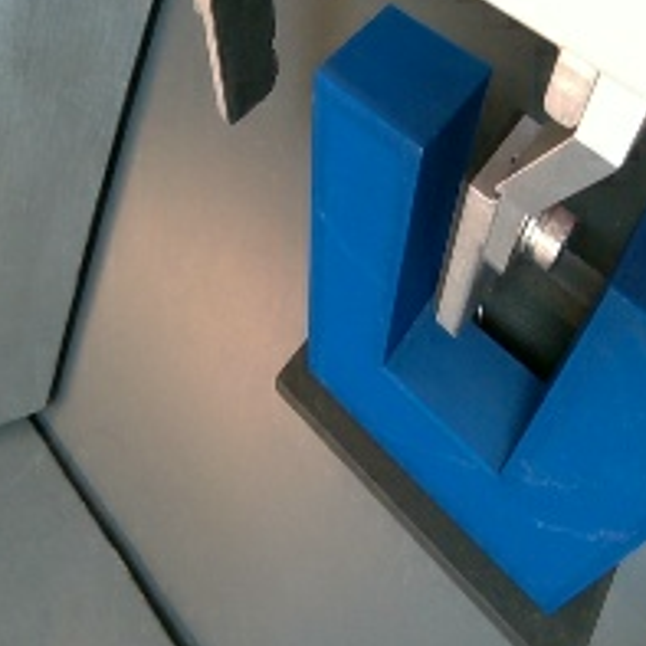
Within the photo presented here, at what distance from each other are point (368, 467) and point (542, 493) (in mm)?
63

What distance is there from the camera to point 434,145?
108 millimetres

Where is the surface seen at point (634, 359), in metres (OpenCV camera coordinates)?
(0.057, 0.005, 0.094)

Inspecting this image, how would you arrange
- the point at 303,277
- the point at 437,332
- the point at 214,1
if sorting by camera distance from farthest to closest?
1. the point at 303,277
2. the point at 437,332
3. the point at 214,1

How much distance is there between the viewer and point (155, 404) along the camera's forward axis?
28.0 cm

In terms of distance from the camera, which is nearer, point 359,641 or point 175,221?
point 359,641

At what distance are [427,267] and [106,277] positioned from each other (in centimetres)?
21.0

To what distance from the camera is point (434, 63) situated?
0.12 meters

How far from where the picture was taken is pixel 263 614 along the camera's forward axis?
25.5 centimetres

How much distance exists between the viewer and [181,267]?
0.862 feet

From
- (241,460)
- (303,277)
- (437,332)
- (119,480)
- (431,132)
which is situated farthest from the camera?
(119,480)

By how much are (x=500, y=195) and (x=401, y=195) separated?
2.1 cm

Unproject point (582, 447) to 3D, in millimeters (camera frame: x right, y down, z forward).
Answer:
(58, 21, 115)

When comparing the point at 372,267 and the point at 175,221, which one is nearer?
the point at 372,267

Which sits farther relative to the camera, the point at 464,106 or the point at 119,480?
the point at 119,480

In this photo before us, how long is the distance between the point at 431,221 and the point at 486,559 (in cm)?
9.0

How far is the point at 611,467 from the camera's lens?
4.40 inches

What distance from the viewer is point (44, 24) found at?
243mm

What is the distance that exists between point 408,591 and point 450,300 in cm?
12.5

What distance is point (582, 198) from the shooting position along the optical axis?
0.17 meters

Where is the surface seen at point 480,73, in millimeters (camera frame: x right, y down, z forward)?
(36, -43, 116)

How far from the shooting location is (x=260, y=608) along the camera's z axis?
0.839 ft

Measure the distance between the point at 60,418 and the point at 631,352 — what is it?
321 mm
